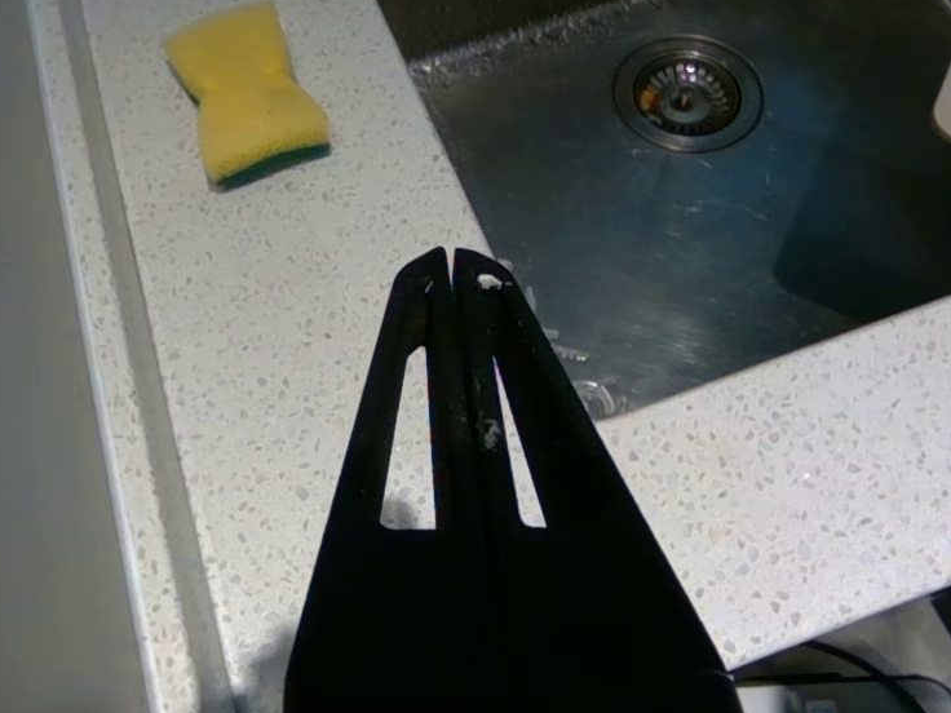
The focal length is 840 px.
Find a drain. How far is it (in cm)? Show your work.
Pixel: (685, 84)
Endpoints: (615, 94), (761, 94)
Span in the image = 761 − 615 = 146 px
Real span ≈ 10.7 cm
Depth = focal length × real span ÷ span in the image = 840 × 10.7 ÷ 146 = 61.6 cm
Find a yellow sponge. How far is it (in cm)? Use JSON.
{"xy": [265, 127], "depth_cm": 38.7}
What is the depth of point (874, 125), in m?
0.600
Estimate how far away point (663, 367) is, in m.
0.533
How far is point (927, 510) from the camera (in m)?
0.308
